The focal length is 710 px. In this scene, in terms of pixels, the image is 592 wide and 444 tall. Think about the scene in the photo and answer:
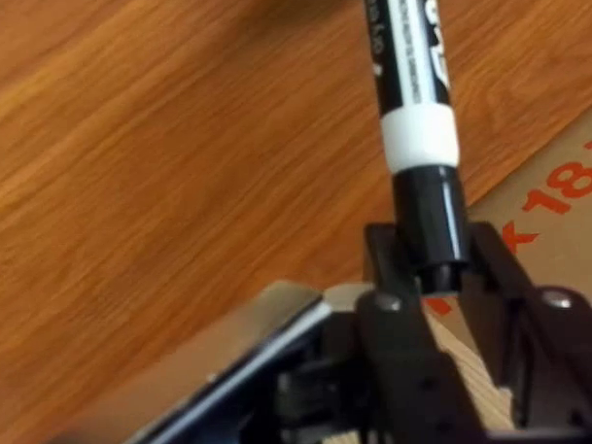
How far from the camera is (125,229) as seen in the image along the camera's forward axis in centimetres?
32.7

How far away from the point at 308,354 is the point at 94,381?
0.823 ft

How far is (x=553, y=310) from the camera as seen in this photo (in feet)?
0.401

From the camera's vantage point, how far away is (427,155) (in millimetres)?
159

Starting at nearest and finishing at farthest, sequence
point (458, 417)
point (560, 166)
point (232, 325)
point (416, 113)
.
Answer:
point (458, 417)
point (232, 325)
point (416, 113)
point (560, 166)

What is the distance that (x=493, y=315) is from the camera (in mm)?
139

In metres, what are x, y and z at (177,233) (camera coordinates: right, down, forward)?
(-0.055, 0.005, 0.336)

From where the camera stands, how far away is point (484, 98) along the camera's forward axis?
0.363 meters

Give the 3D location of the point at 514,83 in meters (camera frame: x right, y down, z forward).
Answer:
(0.114, -0.072, 0.365)

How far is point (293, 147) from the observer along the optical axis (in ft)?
1.112

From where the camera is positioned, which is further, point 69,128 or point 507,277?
point 69,128

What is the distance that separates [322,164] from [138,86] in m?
0.094

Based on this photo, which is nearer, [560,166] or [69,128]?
[69,128]

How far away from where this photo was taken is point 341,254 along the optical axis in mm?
366

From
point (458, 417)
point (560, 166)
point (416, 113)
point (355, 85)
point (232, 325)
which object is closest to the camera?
point (458, 417)

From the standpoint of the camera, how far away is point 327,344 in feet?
0.414

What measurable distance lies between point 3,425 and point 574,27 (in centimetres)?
34.5

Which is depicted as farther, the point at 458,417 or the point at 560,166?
the point at 560,166

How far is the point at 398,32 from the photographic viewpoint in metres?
0.164

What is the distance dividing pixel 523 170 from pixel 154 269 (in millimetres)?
203

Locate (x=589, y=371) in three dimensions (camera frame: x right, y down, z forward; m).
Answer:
(0.041, 0.021, 0.100)

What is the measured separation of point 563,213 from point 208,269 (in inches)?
6.93

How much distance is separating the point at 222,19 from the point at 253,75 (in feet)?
0.093
